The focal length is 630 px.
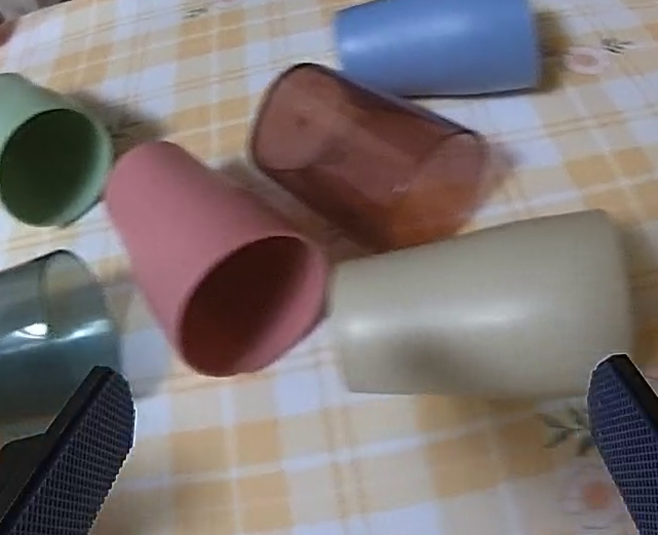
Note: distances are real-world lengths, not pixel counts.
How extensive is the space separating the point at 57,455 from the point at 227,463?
17.3 centimetres

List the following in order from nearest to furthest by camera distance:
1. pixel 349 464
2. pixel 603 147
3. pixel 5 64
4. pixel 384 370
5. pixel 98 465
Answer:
pixel 98 465 → pixel 384 370 → pixel 349 464 → pixel 603 147 → pixel 5 64

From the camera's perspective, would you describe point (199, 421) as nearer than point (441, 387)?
No

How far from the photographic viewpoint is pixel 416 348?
21.7 cm

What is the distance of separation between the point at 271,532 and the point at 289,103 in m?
0.182

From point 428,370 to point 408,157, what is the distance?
0.272ft

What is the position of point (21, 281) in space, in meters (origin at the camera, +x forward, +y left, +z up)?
(0.239, 0.126, -0.008)

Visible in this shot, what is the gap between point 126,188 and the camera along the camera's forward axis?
274 mm

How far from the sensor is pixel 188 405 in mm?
270

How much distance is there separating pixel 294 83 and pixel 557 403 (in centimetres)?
17.9

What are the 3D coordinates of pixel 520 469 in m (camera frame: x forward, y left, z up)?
(0.232, -0.074, -0.080)

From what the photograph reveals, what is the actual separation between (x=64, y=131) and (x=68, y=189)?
1.40 inches

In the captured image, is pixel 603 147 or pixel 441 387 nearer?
pixel 441 387

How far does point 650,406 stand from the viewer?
92mm

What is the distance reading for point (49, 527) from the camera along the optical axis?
83 millimetres

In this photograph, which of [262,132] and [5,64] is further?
[5,64]

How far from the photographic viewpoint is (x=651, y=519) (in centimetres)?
8.5

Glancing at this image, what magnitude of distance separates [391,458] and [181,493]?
0.287 feet

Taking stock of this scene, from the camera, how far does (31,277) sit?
0.237 meters

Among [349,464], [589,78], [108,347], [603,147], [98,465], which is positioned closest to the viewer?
[98,465]

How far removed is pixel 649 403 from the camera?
9.3 centimetres

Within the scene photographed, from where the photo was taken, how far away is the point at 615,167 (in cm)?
30.3

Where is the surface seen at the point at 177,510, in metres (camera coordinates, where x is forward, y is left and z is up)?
(0.244, 0.063, -0.101)
